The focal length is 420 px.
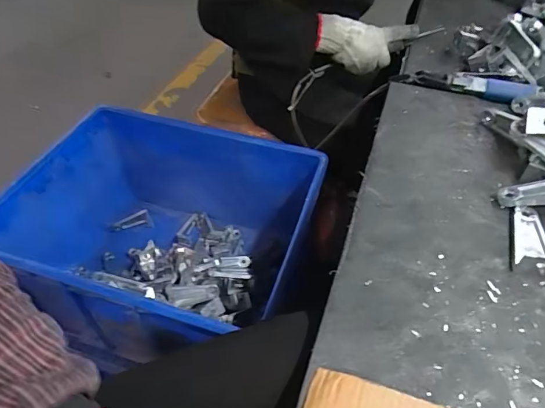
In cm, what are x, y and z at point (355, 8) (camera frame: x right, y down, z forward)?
(16.6, -38.8, 81.3)

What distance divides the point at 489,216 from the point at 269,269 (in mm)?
506

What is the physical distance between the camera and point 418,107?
0.621m

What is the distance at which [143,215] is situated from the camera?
1.044m

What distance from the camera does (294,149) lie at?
821 mm

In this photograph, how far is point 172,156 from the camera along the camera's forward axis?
37.75 inches

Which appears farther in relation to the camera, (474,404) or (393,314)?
(393,314)

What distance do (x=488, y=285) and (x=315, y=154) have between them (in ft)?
1.496

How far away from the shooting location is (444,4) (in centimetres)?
97.9

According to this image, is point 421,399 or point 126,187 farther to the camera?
point 126,187

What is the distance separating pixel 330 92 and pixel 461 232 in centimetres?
44.0

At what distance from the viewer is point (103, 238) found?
41.52 inches

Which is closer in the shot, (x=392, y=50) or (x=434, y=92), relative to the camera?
(x=434, y=92)

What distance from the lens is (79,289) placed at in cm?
64.2

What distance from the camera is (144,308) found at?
0.617m

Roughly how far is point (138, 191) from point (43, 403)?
81.9cm

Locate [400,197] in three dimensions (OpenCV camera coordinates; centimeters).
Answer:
(15.6, -0.9, 50.0)

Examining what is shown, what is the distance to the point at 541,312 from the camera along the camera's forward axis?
1.298ft

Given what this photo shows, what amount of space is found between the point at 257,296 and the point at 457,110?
1.692ft

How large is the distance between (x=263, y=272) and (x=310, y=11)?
0.514 metres

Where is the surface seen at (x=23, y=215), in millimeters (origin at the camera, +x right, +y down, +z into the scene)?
(-466, 21, 813)

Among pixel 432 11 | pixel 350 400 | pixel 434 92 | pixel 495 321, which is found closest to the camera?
pixel 350 400

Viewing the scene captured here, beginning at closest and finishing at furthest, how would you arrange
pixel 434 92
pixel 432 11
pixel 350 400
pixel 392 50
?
1. pixel 350 400
2. pixel 434 92
3. pixel 392 50
4. pixel 432 11
